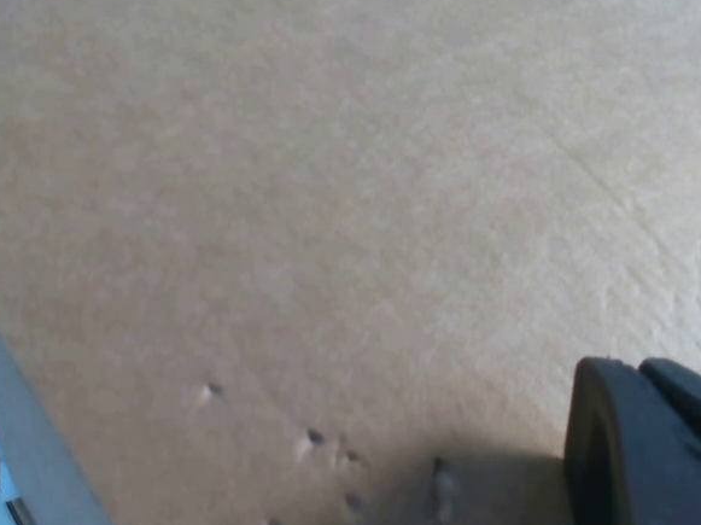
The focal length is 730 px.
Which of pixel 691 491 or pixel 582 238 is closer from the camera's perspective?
pixel 691 491

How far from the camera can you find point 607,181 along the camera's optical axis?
149 mm

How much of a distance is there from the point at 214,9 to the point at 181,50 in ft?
0.046

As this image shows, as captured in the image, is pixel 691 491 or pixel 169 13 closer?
pixel 691 491

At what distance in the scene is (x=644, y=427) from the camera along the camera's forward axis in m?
0.093

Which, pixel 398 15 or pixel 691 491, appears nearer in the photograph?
pixel 691 491

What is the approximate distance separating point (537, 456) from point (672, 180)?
7.2 cm

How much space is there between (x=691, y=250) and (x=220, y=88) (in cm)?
9.6

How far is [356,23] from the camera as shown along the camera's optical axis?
0.510ft

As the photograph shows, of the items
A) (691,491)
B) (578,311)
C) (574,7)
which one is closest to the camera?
(691,491)

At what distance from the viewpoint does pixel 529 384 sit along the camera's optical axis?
12.0 cm

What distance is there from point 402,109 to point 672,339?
0.066 m

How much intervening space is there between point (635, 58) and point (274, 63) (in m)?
0.087

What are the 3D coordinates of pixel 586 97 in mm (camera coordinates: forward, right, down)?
(161, 52, -36)

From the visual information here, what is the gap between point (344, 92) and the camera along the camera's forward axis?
0.472ft

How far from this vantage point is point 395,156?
0.454ft

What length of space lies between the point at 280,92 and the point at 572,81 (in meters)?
0.067

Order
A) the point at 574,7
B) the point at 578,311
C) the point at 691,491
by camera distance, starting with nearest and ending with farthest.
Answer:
the point at 691,491, the point at 578,311, the point at 574,7

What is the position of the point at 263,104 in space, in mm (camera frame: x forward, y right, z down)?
(137, -16, -30)

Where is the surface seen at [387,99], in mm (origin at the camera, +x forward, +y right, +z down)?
(146, 7, -32)

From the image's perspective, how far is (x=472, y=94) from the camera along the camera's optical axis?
153mm

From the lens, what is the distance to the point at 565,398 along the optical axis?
0.121m

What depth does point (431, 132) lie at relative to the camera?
0.144 meters
